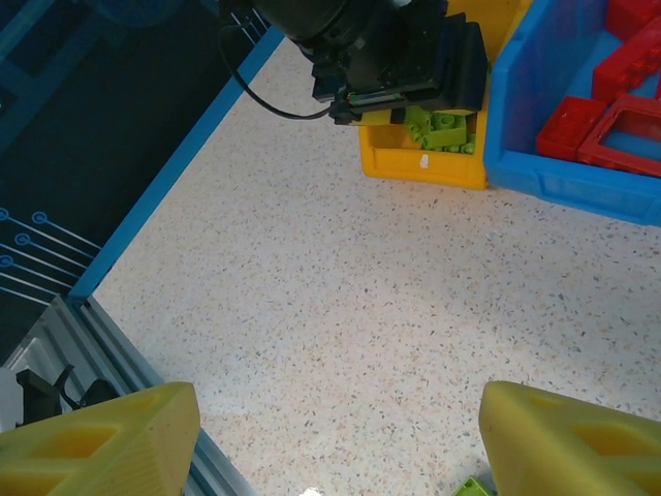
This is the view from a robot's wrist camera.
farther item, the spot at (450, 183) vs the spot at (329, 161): the spot at (329, 161)
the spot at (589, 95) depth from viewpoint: 13.6 in
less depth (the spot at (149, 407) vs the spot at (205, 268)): the spot at (149, 407)
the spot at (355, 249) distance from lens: 15.5 in
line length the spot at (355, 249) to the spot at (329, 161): 5.0 in
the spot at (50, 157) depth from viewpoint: 21.5 in
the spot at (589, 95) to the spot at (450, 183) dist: 5.7 in
